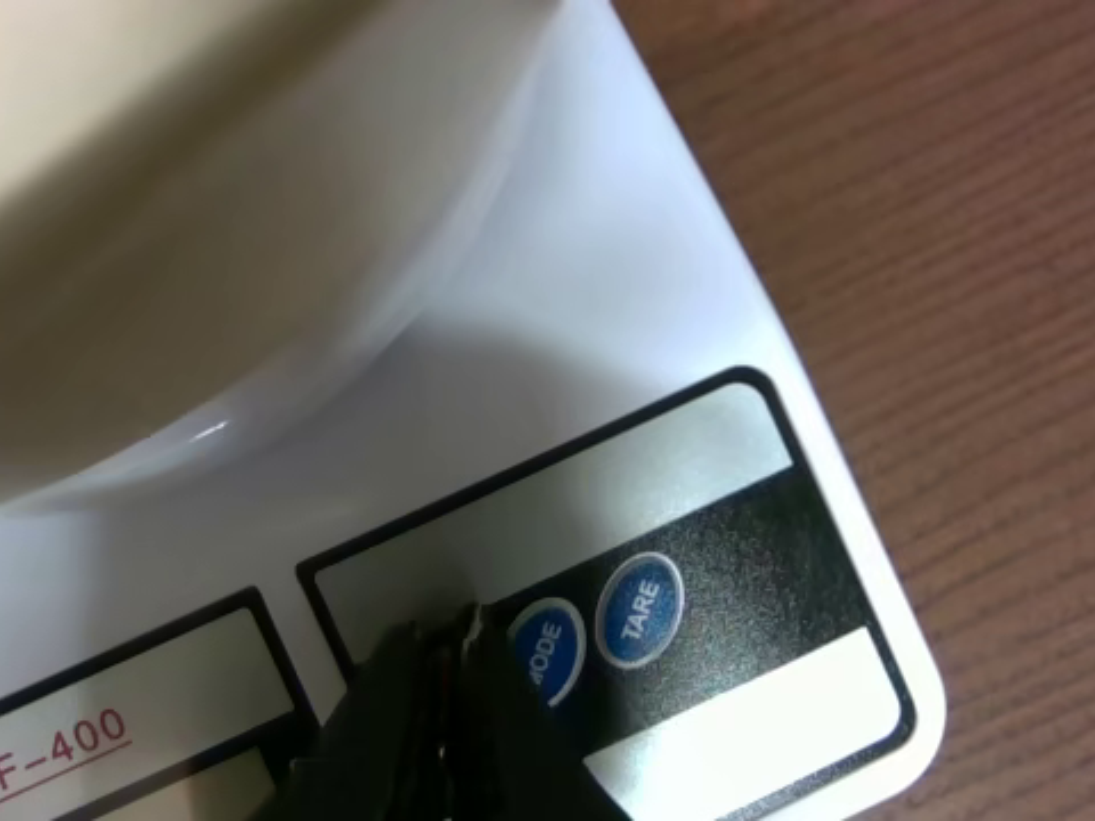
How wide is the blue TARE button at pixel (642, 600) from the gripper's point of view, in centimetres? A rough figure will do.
About 1 cm.
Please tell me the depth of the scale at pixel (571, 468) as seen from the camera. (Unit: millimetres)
About 97 mm.
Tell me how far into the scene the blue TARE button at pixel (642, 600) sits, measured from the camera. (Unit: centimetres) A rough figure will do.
The depth is 10 cm.
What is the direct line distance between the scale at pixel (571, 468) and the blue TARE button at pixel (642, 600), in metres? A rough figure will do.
roughly 0.02 m
